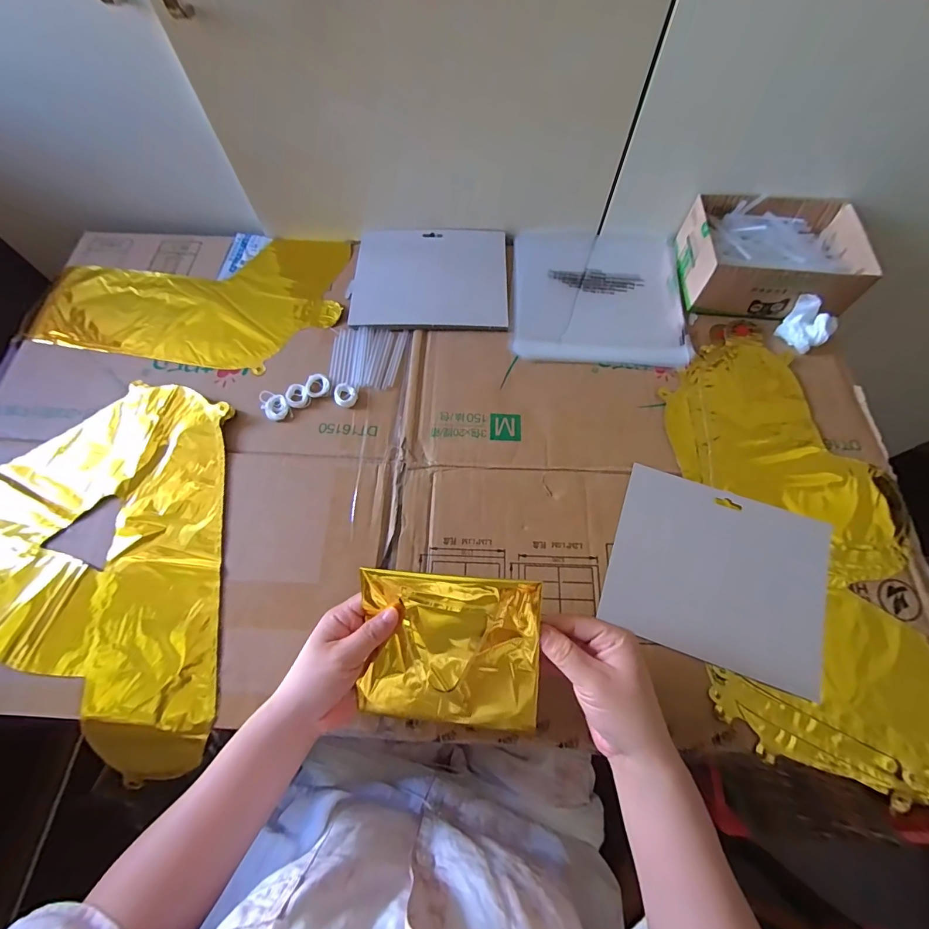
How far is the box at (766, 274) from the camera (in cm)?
52.4
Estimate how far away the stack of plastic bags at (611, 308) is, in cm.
54.7
